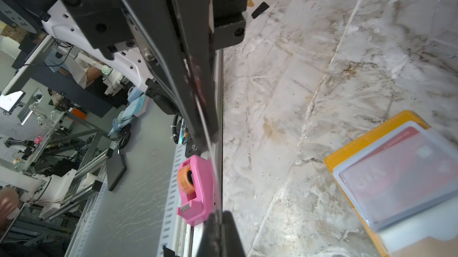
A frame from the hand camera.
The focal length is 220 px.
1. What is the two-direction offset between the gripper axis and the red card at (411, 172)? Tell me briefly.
Move 17.8cm to the right and 5.9cm down.
